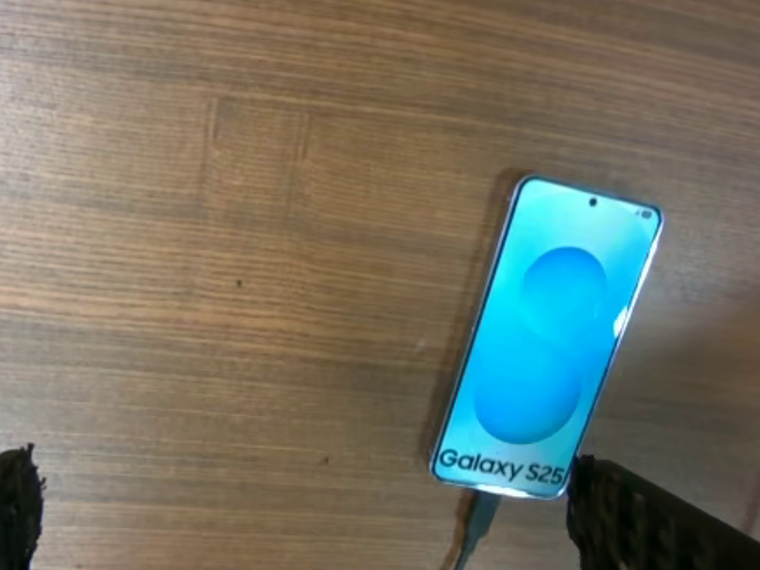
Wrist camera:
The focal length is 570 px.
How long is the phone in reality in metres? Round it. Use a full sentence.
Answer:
Measured end to end, the phone is approximately 0.15m.
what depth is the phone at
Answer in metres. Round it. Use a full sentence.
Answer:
In this image, the depth of the phone is roughly 0.24m.
